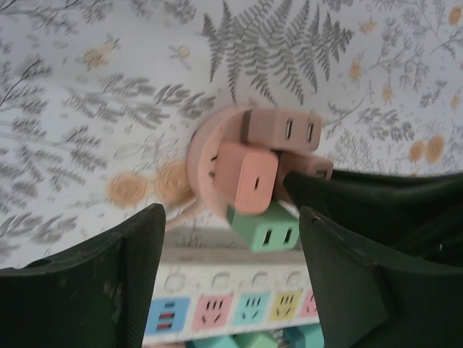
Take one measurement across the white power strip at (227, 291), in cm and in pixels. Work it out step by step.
Physical size ≈ 8.2 cm
Endpoints: (223, 249), (231, 333)
Size in the image = √((231 - 223)² + (333 - 249)²) = 84 px
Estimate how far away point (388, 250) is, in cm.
8.6
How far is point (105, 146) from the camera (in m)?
0.21
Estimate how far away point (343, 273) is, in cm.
8.7
